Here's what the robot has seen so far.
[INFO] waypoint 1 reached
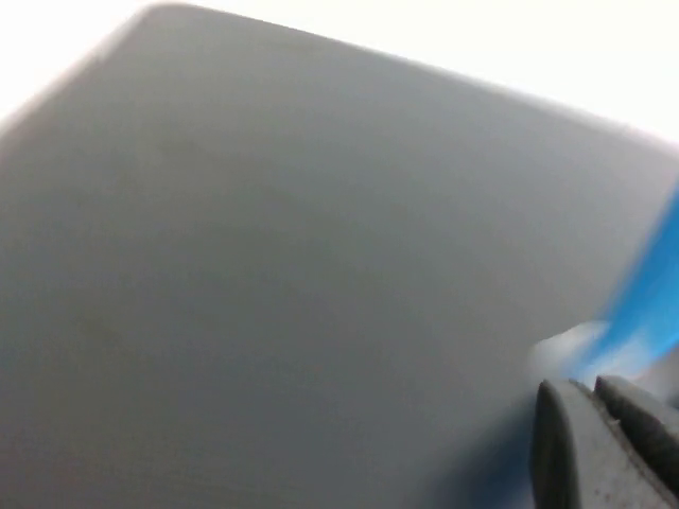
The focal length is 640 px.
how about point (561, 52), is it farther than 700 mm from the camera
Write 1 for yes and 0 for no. 0
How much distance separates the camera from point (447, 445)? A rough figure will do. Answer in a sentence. I'd say 264 mm.
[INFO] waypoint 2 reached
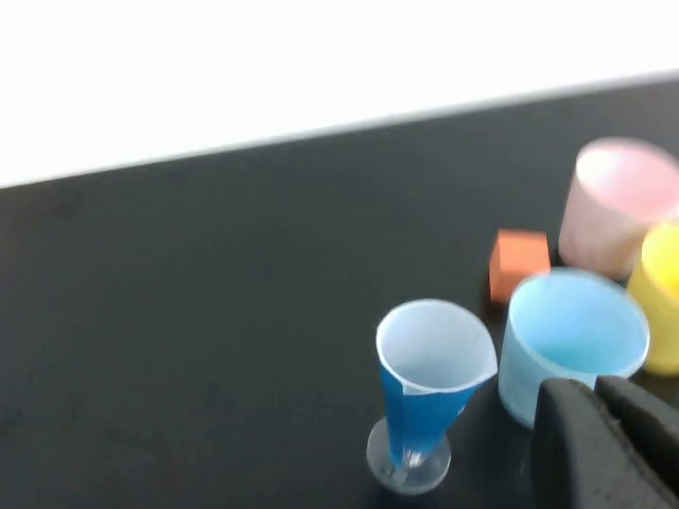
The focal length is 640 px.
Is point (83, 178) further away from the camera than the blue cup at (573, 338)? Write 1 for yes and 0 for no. 1
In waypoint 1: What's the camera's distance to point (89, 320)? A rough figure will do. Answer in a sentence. I'd estimate 245 mm.
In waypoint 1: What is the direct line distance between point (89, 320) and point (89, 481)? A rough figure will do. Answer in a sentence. That's roughly 69 mm.
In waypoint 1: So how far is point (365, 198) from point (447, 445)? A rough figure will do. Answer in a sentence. That's roughly 176 mm.
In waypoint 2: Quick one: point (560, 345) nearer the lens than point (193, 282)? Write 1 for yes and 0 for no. 1
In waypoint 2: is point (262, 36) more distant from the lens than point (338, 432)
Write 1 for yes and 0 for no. 1
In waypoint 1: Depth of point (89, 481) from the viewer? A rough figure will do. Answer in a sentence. It's about 195 mm away.
